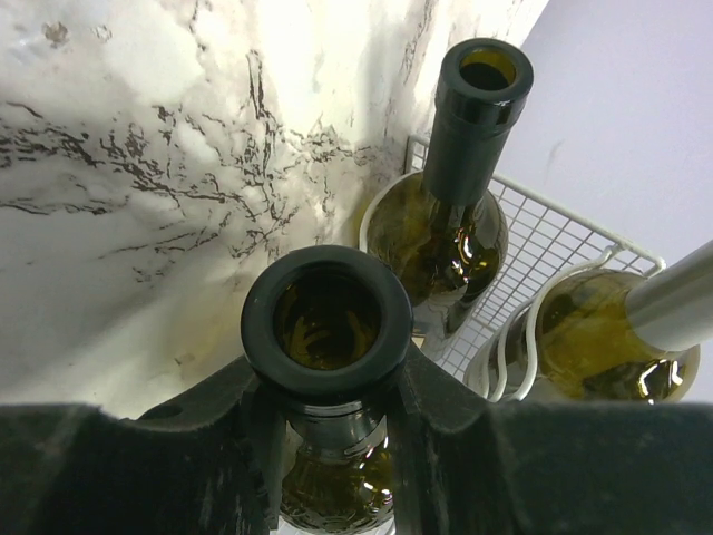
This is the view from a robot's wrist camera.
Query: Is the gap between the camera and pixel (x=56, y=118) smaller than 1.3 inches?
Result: No
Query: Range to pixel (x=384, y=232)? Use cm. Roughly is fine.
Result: ~22 centimetres
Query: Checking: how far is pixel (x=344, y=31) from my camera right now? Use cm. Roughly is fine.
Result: ~14 centimetres
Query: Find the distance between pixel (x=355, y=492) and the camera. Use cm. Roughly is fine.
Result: ~14 centimetres
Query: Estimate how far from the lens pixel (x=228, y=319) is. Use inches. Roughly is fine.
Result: ~7 inches
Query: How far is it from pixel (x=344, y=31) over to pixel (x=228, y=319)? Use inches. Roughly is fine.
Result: ~5 inches
